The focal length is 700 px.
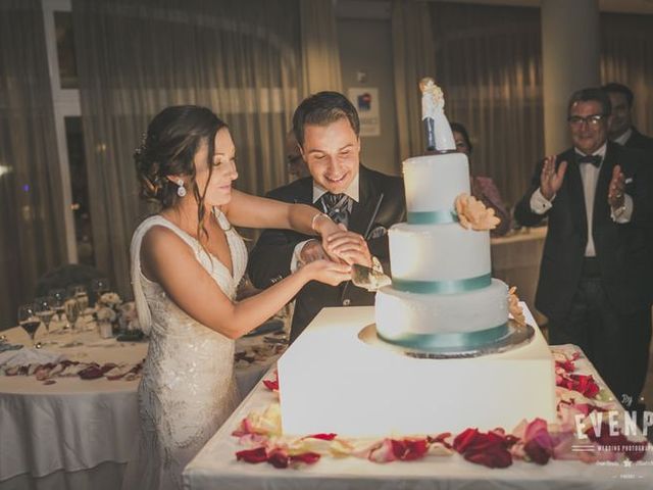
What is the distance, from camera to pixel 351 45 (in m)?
8.06

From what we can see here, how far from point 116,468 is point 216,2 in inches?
216

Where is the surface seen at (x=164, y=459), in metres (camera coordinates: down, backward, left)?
(0.72, -2.36, 0.54)

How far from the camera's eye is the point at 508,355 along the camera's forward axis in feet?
5.33

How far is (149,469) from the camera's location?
2445 mm

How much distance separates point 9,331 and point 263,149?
3.86 m

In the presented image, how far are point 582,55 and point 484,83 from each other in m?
2.45

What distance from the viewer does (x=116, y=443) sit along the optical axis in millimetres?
2885

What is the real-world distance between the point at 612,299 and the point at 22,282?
201 inches

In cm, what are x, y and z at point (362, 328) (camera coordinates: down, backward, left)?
(24, -202, -10)

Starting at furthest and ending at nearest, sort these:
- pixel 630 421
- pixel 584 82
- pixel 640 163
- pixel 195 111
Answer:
pixel 584 82, pixel 640 163, pixel 195 111, pixel 630 421

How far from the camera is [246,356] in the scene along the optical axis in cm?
312

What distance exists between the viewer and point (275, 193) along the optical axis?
2.77 m

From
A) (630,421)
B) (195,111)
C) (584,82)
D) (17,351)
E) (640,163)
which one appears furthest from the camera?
(584,82)

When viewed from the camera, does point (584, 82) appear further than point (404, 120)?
No

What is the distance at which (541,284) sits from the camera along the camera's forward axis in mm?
4215

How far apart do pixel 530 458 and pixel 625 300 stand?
108 inches

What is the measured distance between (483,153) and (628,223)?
4937 mm

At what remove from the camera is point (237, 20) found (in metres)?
7.36

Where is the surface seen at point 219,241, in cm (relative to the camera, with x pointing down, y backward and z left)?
(-1, -250, 38)

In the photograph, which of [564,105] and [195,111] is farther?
[564,105]

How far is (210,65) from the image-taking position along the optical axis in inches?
286
